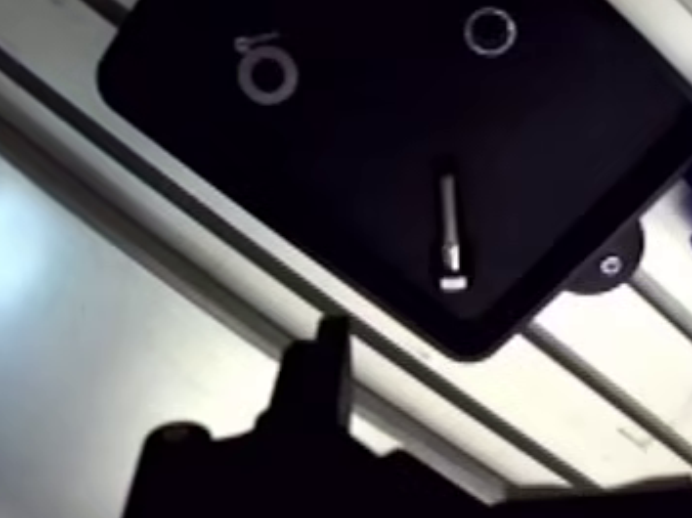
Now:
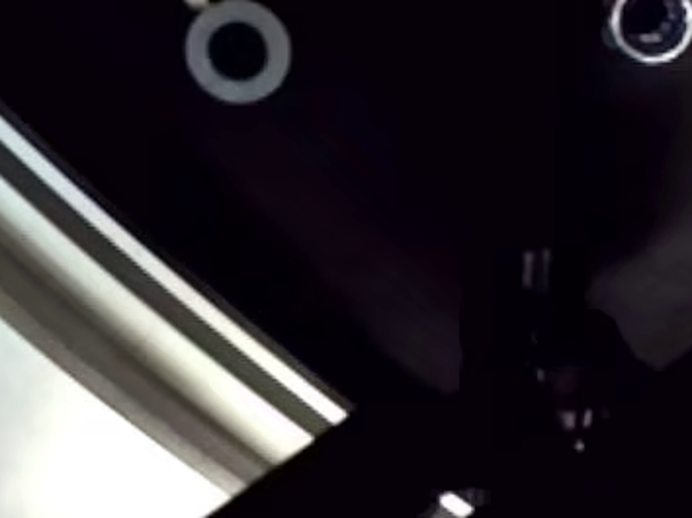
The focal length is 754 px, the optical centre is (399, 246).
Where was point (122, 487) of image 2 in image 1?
[208, 371]
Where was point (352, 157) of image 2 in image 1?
[338, 129]
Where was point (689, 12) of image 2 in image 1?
[509, 24]
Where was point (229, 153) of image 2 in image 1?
[268, 134]
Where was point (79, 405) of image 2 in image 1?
[179, 310]
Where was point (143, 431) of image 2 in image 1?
[223, 322]
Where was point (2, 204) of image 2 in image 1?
[124, 183]
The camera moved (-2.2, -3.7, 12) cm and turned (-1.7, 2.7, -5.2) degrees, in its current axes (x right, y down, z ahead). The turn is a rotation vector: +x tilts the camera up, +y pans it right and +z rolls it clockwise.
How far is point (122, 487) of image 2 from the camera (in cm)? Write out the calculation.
In image 1: (208, 371)
Lens distortion: too large to triangulate
Estimated depth ≈ 21.6 cm
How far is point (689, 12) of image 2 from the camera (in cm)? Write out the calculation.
In image 1: (509, 24)
Lens distortion: too large to triangulate
Estimated depth ≈ 13.4 cm
